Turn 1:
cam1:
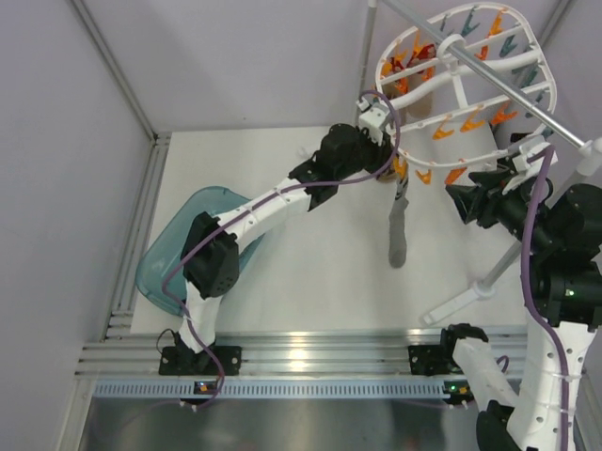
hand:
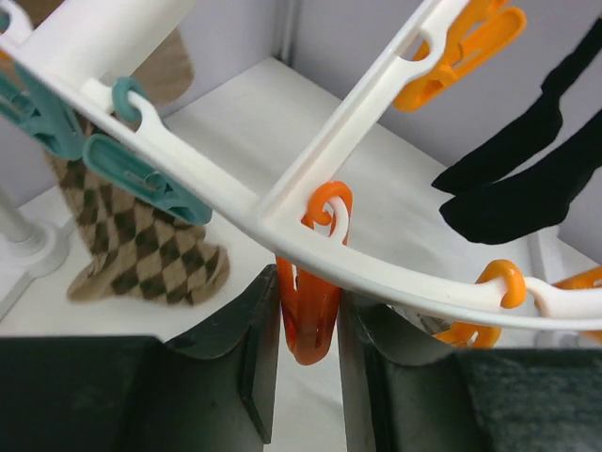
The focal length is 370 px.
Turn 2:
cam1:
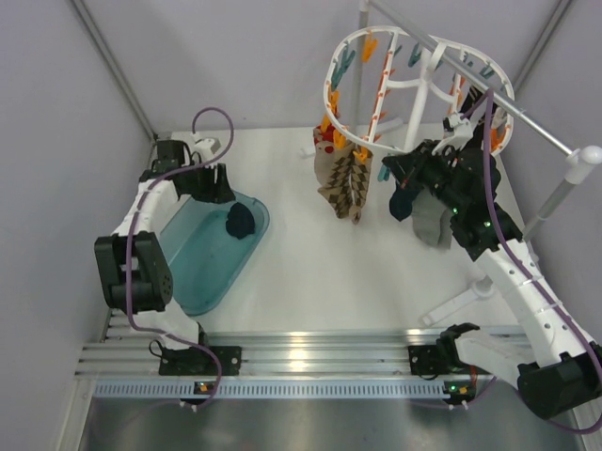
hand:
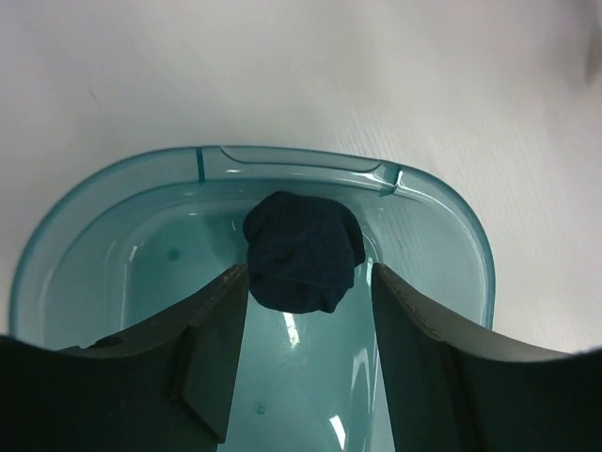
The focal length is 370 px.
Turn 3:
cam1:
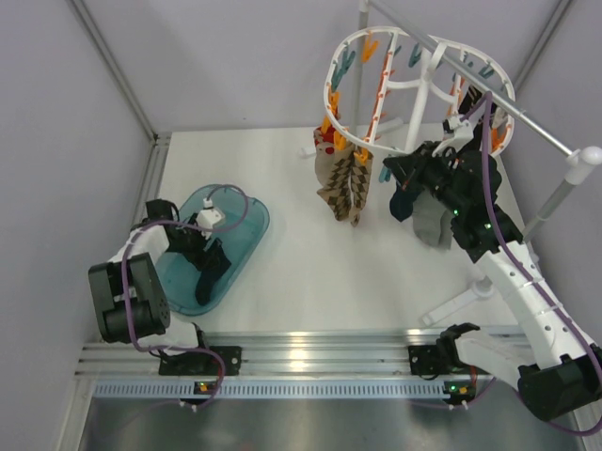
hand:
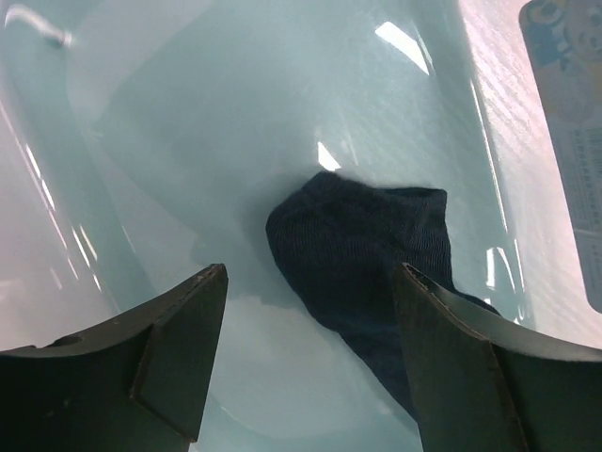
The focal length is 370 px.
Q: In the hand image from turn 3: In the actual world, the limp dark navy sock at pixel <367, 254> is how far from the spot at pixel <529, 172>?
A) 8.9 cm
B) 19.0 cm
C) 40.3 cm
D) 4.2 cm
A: A
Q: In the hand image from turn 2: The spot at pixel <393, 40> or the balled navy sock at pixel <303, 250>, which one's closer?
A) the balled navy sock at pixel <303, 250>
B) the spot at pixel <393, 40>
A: A
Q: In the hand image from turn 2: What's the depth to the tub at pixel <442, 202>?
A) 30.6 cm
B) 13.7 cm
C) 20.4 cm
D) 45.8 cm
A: C
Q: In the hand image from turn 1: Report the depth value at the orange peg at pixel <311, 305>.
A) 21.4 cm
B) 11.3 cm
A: B
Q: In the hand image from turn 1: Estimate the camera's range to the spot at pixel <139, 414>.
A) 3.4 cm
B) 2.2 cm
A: A
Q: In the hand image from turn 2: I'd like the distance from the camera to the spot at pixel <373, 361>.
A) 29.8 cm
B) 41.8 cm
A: A
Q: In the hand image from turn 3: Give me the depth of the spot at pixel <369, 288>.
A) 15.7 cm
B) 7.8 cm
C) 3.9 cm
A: A
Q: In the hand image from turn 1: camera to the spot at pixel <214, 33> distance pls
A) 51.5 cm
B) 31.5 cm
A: A
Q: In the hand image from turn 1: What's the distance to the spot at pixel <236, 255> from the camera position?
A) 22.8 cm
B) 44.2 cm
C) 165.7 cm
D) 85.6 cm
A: B
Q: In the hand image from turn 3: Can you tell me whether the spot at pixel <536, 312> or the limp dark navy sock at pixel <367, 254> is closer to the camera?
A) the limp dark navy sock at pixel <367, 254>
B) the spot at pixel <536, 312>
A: A
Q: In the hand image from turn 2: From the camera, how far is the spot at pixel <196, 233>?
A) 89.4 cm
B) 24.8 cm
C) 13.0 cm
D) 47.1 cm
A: B
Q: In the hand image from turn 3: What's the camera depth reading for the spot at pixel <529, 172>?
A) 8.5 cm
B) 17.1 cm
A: B
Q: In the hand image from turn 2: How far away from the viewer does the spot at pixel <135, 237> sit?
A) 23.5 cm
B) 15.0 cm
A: A
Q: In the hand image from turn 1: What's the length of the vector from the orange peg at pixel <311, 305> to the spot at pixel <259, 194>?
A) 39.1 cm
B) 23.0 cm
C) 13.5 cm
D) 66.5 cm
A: A
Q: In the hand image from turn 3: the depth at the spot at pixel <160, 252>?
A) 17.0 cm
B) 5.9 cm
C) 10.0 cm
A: A
